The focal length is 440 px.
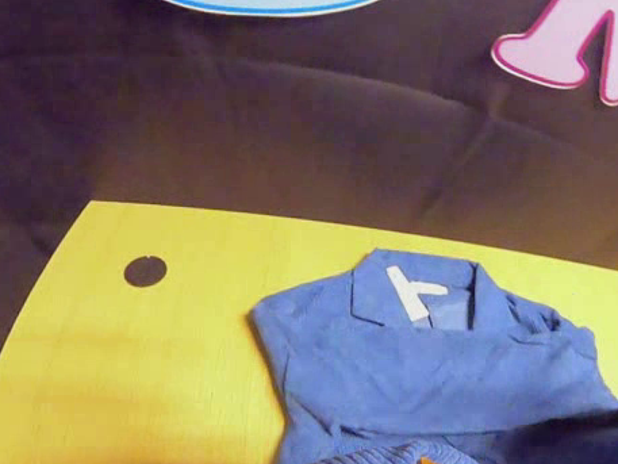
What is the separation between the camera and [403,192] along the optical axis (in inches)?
22.16

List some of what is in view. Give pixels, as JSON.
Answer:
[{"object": "blue knitted garment", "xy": [426, 374]}, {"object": "pale yellow wooden tabletop", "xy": [129, 414]}]

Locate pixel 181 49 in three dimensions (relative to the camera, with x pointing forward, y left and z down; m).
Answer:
(0.404, 0.140, -0.219)

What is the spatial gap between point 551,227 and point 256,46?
1.650 ft

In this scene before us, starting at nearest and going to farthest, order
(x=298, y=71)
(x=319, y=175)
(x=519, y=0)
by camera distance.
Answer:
1. (x=519, y=0)
2. (x=298, y=71)
3. (x=319, y=175)

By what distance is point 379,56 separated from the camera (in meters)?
0.398

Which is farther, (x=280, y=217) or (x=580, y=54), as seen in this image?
(x=280, y=217)

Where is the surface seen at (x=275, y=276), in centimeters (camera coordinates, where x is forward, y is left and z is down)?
(54.9, 4.4, 6.3)

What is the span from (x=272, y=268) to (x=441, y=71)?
1.110 ft

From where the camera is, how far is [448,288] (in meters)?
0.562

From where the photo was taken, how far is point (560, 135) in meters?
0.447

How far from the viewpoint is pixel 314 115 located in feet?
1.560

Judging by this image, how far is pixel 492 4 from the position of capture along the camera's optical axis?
1.072 feet

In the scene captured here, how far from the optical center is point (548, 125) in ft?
1.435

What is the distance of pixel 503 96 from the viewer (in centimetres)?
41.6

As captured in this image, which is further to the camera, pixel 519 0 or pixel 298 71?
pixel 298 71

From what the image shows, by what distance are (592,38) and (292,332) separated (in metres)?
0.484

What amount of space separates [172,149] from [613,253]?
0.711 meters
